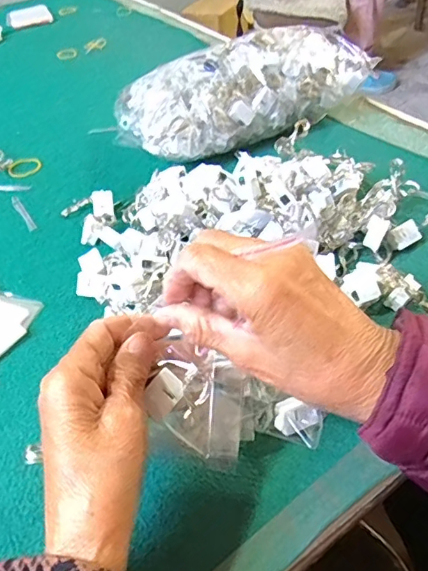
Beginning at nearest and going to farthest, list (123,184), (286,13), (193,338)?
(193,338) < (123,184) < (286,13)

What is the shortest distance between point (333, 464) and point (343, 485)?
0.014 metres

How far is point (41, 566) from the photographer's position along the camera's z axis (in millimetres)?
227

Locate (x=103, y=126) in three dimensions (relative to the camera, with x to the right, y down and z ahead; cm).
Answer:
(-14.1, -20.4, 64.3)

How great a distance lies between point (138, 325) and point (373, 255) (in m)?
0.240

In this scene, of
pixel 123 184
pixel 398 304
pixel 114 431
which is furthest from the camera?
pixel 123 184

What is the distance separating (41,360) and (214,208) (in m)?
0.196

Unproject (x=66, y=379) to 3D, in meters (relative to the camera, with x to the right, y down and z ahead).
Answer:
(-0.073, 0.047, 0.251)

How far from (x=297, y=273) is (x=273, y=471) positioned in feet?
0.473

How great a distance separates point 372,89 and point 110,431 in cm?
181.8

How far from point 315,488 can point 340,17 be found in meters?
1.573

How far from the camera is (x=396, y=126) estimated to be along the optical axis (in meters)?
0.594

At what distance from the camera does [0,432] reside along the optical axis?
35.5 cm

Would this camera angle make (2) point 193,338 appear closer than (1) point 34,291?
Yes

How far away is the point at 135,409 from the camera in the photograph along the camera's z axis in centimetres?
25.4

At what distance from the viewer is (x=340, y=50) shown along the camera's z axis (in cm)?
58.5

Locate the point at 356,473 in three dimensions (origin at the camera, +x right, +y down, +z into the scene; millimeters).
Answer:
(89, 117, 320)

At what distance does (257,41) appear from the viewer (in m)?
0.576

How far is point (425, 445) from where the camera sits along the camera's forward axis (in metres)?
0.252

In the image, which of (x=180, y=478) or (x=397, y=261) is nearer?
(x=180, y=478)

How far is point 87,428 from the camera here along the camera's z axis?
0.243 metres

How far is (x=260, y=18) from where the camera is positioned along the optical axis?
1560 millimetres

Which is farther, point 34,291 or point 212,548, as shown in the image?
point 34,291
